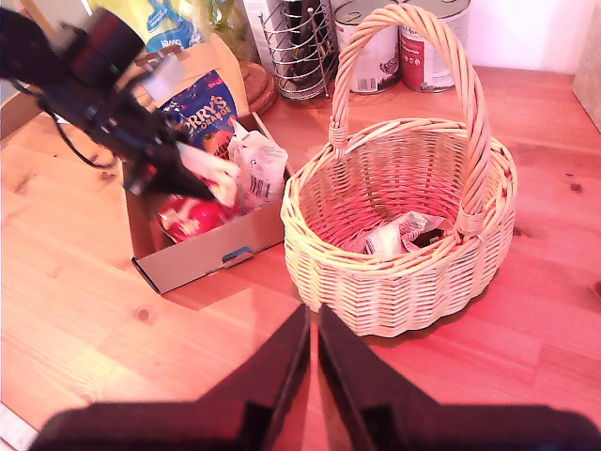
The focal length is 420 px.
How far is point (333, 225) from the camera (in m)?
0.467
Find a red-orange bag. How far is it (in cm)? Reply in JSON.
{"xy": [192, 216], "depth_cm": 49.7}
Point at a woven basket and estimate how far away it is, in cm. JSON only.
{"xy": [394, 292], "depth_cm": 34.0}
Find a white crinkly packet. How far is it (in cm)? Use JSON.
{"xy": [261, 164], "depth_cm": 49.1}
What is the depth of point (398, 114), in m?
0.655
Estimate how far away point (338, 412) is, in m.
0.092
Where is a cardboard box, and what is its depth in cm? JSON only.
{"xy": [211, 255], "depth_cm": 48.8}
